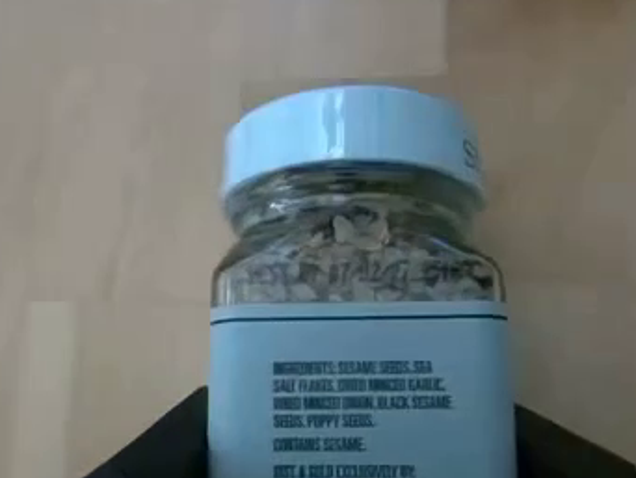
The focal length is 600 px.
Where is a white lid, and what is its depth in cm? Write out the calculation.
Pixel: (384, 123)
Endpoints: (227, 140), (474, 139)
Apparent size = sqrt((474 - 227)^2 + (140 - 139)^2) = 247 px
Physical size: about 3.8 cm
Depth = focal length * physical size / apparent size = 600 * 3.8 / 247 = 9.2 cm
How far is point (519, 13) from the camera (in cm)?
13.7
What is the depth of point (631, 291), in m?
0.122
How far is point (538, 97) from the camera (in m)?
0.133
